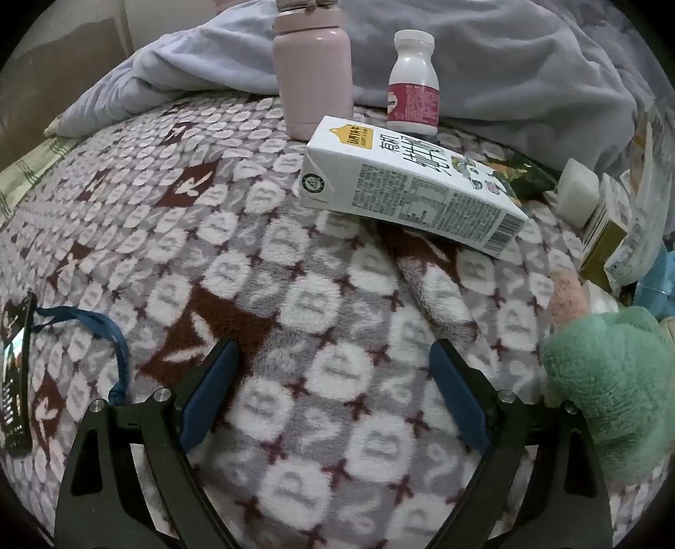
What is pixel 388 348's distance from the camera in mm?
104

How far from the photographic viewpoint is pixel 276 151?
204 millimetres

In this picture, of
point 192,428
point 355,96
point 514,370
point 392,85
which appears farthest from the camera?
point 355,96

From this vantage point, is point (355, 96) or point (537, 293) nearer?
point (537, 293)

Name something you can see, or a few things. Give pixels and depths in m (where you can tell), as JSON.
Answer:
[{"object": "grey quilt", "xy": [506, 63]}, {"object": "pink flask", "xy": [312, 80], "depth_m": 0.167}, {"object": "milk carton", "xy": [414, 186], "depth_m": 0.108}, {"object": "white pill bottle", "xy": [414, 85], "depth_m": 0.175}, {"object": "blanket", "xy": [270, 270], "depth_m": 0.127}, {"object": "green plush toy", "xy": [612, 389]}]

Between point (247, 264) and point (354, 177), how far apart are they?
69 millimetres

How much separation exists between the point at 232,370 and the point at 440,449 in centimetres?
8.7

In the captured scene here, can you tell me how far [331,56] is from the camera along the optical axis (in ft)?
0.50

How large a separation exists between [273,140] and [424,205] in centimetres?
17.2

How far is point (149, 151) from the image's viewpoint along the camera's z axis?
0.24 metres

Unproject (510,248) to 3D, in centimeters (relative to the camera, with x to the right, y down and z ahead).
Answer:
(11.1, -1.8, 13.7)

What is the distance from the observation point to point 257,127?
0.24 m

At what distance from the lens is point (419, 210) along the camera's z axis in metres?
0.12

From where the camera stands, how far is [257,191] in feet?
0.54

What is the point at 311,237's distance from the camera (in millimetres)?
137

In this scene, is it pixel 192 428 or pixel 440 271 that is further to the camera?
pixel 440 271

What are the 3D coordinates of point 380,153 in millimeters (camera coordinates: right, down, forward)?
(21, -56, 107)

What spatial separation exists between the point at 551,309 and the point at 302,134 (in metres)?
0.24
